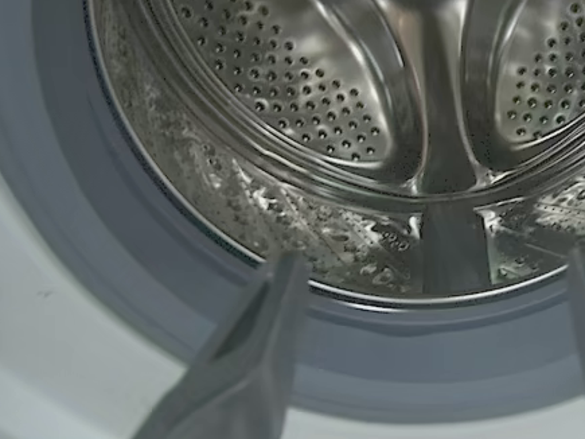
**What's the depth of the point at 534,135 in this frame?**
Looks like 0.670 m.

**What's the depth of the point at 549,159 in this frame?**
Looks like 0.667 m.

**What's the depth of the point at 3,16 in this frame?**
Looks like 0.258 m.

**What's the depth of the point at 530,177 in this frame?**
Looks like 0.678 m.

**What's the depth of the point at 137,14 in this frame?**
Looks like 0.657 m.

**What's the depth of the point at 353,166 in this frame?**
Looks like 0.712 m.

